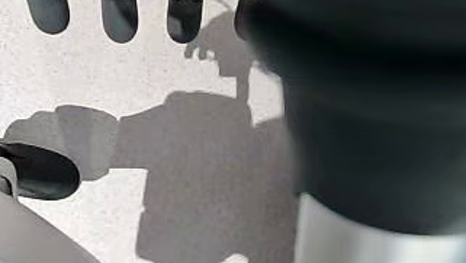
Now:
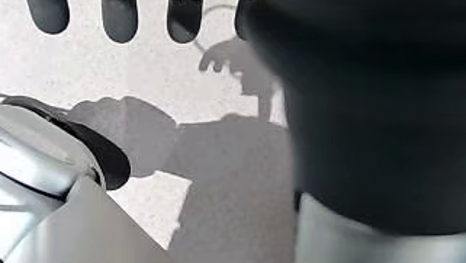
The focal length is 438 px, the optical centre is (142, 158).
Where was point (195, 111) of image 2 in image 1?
[126, 100]
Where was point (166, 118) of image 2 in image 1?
[100, 115]
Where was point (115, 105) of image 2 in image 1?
[46, 116]
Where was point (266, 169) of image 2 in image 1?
[210, 136]
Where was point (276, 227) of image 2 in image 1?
[237, 187]
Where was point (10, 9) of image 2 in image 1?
out of view
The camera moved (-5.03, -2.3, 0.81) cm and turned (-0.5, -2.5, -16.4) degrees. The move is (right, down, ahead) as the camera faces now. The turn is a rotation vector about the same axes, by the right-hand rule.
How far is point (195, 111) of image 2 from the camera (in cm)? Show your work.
Match in image 1: (126, 100)
Lens distortion: small
Without the rotation = (126, 100) rotated by (0.5, 2.5, 16.4) degrees = (162, 97)
Shift in x = 162 − 195 = -33 px
Pixels from centre = 162 − 142 = 20 px
Depth = (focal length × move right − pixels from centre × move ahead) ÷ shift = (438 × (-5.03) − 20 × 0.81) ÷ (-33) = (-2203.14 − 16.2) ÷ (-33) = -2219.34 ÷ (-33) = 67.3 cm
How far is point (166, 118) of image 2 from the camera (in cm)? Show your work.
Match in image 1: (100, 115)
Lens distortion: small
Without the rotation = (100, 115) rotated by (0.5, 2.5, 16.4) degrees = (133, 104)
Shift in x = 133 − 166 = -33 px
Pixels from centre = 133 − 142 = -9 px
Depth = (focal length × move right − pixels from centre × move ahead) ÷ shift = (438 × (-5.03) − (-9) × 0.81) ÷ (-33) = (-2203.14 − (-7.29)) ÷ (-33) = -2195.85 ÷ (-33) = 66.5 cm
